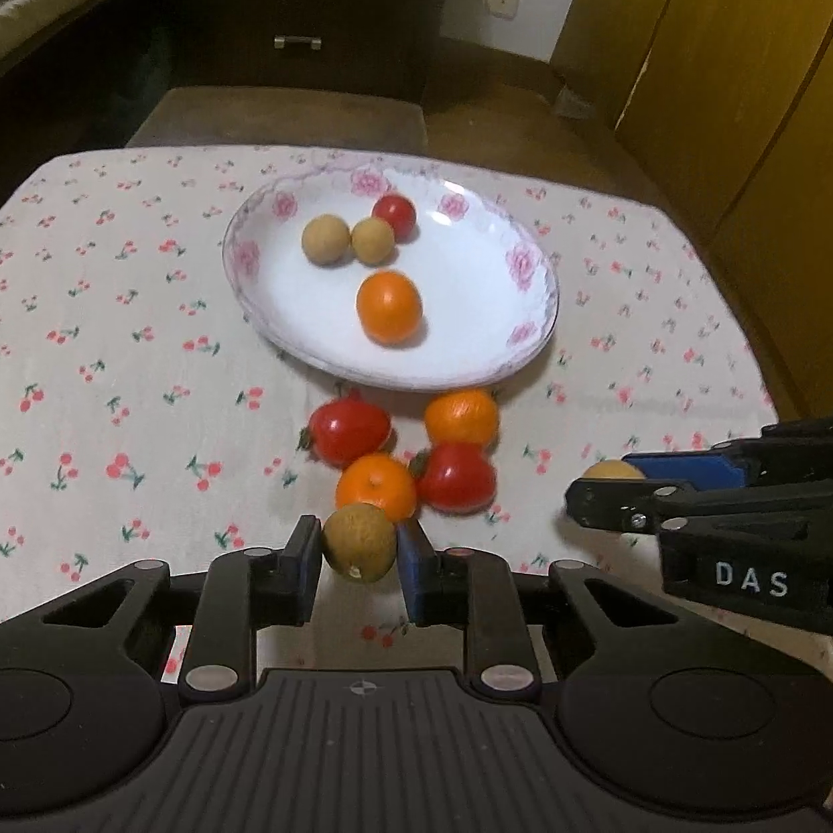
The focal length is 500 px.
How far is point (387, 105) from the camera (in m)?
0.460
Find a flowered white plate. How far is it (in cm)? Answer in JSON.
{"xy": [484, 281], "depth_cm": 29.4}
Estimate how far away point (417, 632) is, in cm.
19.0
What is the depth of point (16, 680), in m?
0.051
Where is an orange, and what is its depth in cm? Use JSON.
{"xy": [388, 299], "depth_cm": 24.0}
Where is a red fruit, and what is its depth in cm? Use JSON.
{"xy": [347, 429], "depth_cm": 20.9}
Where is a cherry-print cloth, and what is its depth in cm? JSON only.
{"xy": [82, 407], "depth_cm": 21.6}
